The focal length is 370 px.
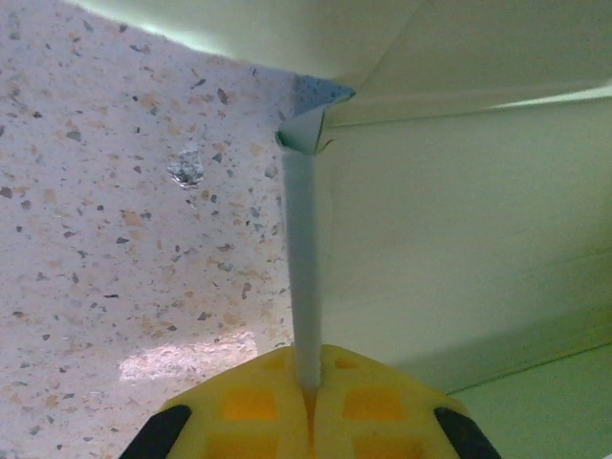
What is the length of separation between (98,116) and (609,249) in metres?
0.173

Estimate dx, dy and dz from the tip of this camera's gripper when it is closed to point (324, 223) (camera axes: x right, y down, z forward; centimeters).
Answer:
(0.4, -3.6, 1.1)

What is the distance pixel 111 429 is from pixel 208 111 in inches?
3.64

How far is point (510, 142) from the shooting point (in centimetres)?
11.3

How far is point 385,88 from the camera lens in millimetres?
100

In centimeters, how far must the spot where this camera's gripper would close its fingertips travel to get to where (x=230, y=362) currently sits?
2.9

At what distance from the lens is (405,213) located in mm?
110

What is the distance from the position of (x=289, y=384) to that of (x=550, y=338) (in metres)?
0.120

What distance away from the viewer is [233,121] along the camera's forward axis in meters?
0.094

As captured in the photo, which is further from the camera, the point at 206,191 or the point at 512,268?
the point at 512,268

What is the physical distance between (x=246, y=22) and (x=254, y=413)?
84 mm

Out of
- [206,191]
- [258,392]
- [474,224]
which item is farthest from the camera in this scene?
[474,224]

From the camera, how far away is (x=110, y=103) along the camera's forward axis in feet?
0.280

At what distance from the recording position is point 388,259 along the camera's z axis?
112mm

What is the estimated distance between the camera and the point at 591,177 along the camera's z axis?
126mm

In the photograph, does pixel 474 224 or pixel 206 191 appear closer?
pixel 206 191

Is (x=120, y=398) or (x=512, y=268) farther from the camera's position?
(x=512, y=268)

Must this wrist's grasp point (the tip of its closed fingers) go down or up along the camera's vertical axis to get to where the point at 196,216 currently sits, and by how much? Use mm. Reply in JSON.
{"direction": "up", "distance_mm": 37}

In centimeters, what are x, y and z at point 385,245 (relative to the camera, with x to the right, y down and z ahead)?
(2.4, 0.5, 11.1)

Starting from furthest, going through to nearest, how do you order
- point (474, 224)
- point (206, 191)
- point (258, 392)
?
point (474, 224) → point (206, 191) → point (258, 392)

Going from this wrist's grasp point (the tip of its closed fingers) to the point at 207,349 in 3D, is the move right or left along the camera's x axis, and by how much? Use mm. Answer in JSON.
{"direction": "left", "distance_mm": 29}

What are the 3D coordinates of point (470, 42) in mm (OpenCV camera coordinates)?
(46, -52, 103)

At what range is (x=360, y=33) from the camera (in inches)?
3.75

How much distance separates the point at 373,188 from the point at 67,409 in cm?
10.3

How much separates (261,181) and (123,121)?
0.036m

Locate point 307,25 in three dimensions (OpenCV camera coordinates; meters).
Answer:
(0.000, -0.050, 0.091)

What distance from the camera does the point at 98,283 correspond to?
9.4cm
